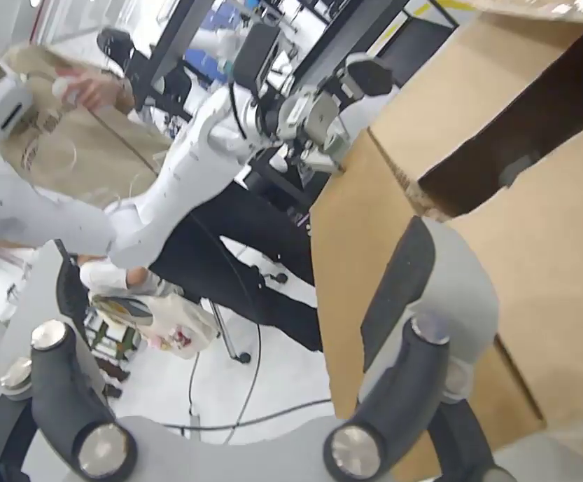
[INFO] sensor-to-point <51, 304> distance: 3 inches
[INFO] lens-to-box @ <578, 242> distance: 6 inches
[INFO] camera-to-point <509, 198> distance: 8 inches
[INFO] d(point <51, 304>, the box @ <578, 242>): 8 inches
[INFO] depth at point <255, 375>: 62 inches
[INFO] point <287, 317> depth value: 42 inches
[INFO] point <288, 220> camera distance: 40 inches
[INFO] estimated depth of point <481, 315>: 3 inches
